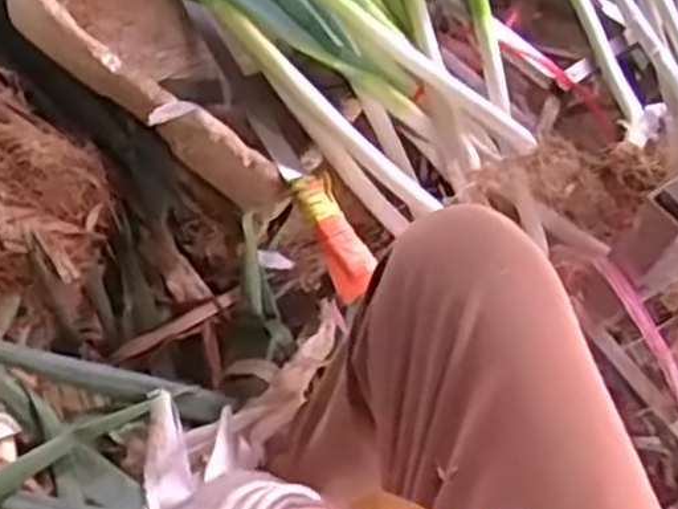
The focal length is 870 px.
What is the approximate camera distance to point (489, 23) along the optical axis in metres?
0.860

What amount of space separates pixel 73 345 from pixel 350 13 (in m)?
0.458

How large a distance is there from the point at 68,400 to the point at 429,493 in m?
0.481

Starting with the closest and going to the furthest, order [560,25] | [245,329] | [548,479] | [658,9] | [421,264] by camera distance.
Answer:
[548,479]
[421,264]
[658,9]
[245,329]
[560,25]

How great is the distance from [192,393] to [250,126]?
0.277 metres

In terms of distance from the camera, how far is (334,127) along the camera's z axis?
86.4cm

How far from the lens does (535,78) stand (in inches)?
34.04

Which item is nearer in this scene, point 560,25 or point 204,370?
point 204,370

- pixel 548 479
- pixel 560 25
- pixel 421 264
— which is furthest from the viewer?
pixel 560 25

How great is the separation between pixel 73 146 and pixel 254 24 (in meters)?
0.225

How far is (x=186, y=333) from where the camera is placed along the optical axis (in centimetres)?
93.8

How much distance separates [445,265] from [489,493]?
5.28 inches

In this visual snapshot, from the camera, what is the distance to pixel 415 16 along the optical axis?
89.6 cm

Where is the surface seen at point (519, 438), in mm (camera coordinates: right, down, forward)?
(99, 100, 508)

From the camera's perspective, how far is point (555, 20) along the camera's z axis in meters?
1.094

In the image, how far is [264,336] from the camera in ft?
3.075

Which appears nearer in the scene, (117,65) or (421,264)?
(421,264)

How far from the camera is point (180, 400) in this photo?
863 millimetres

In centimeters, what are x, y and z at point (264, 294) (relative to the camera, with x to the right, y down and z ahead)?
(-8.1, 4.2, 94.1)

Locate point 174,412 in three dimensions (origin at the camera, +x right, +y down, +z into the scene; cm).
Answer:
(-16.0, 15.0, 85.1)

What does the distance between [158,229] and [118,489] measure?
0.284 metres

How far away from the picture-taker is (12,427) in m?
0.825

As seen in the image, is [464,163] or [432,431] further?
[464,163]
